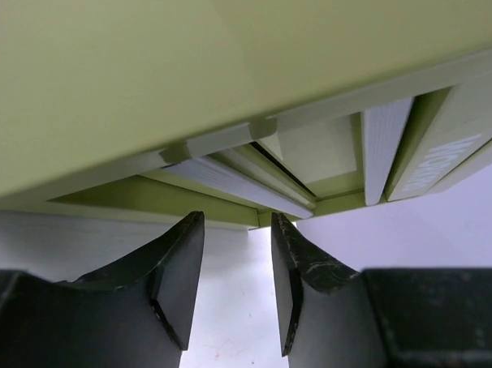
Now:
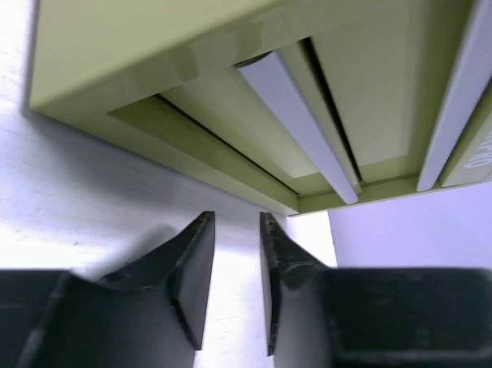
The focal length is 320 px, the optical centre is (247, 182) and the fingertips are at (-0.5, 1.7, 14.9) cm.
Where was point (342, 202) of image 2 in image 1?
[297, 217]
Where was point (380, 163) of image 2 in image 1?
[328, 179]
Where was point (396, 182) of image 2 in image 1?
[348, 197]
